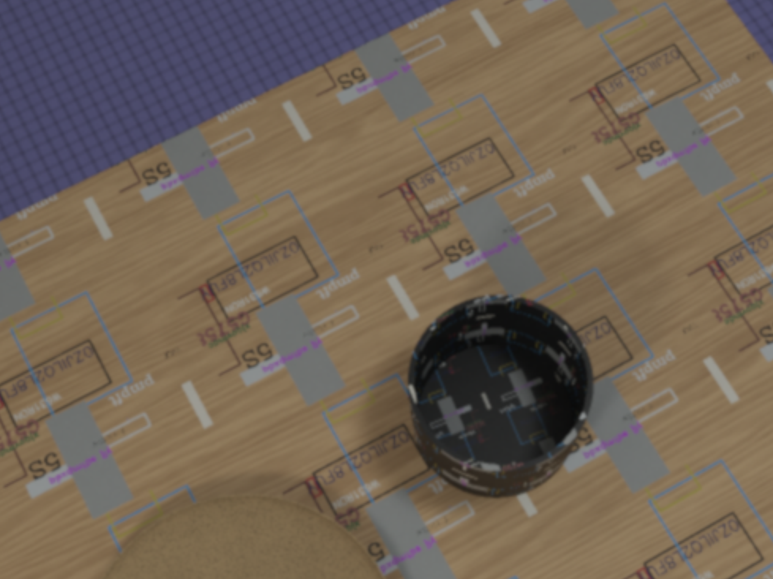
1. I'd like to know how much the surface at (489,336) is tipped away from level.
88 degrees
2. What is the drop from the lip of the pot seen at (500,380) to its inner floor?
0.10 meters
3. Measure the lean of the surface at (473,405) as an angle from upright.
90 degrees
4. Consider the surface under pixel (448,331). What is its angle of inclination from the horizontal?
89 degrees
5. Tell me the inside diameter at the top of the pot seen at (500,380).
0.14 meters
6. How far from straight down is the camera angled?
23 degrees
